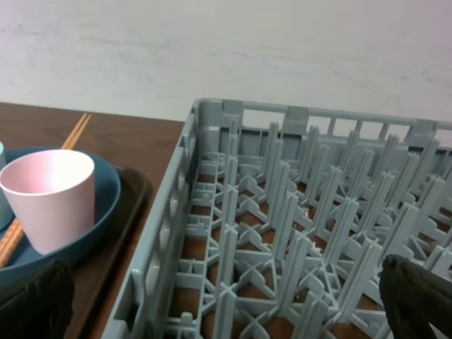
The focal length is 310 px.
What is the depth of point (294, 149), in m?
0.444
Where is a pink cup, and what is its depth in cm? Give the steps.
Pixel: (47, 180)
Opposite edges: (35, 152), (79, 236)
Size in pixels = √((79 - 35)² + (236 - 152)²) = 95 px
Physical size ≈ 9.0 cm
Depth = focal length · physical size / size in pixels = 310 · 9.0 / 95 = 29.4 cm
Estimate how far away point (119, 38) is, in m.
0.537
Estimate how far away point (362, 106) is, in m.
0.558
